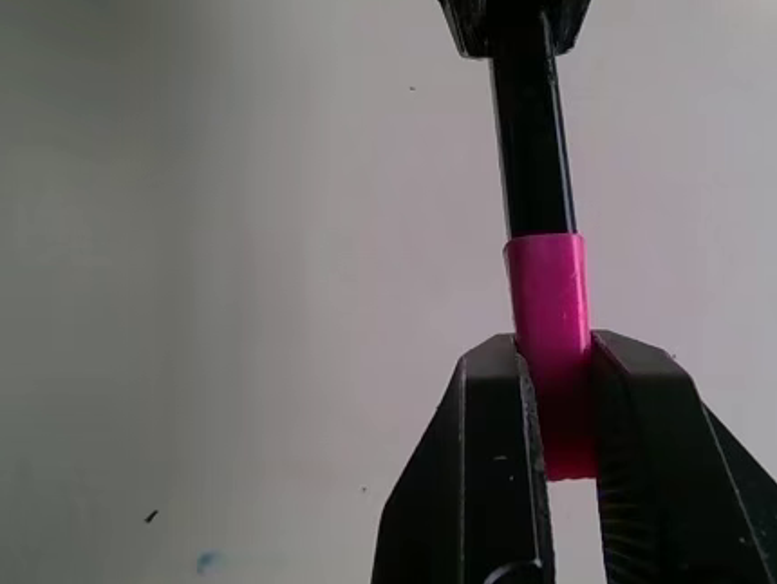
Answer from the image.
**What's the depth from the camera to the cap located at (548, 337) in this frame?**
9.1 cm.

